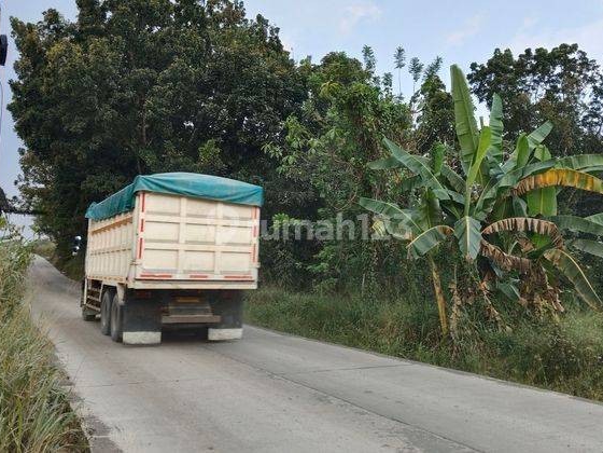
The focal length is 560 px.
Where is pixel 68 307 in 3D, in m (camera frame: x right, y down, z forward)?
(-8.07, 2.82, 19.49)

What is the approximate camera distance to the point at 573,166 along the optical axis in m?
9.94

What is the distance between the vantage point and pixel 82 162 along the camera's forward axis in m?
23.2

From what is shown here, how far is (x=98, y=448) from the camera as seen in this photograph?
5080 mm

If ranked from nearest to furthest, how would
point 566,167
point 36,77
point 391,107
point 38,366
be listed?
point 38,366 < point 566,167 < point 391,107 < point 36,77

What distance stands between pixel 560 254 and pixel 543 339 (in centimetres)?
184

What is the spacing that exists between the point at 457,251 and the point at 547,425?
180 inches

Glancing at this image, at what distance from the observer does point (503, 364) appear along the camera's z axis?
347 inches

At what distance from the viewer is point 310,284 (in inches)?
765

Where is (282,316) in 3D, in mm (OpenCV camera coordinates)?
(-507, 2429, 15125)

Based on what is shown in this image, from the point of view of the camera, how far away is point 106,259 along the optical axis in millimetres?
12725

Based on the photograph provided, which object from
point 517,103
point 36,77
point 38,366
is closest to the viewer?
point 38,366

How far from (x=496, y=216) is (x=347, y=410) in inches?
212

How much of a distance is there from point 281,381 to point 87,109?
15.9 metres

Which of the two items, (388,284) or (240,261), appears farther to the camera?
(388,284)

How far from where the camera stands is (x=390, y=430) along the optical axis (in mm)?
5644

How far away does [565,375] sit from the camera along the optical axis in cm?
796

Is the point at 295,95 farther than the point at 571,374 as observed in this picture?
Yes

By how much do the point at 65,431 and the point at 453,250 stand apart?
24.2ft

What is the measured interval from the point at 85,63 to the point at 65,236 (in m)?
14.4

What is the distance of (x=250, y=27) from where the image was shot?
2411 cm

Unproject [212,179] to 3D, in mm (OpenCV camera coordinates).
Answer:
(-1730, -912, 10931)

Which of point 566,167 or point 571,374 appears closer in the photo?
point 571,374
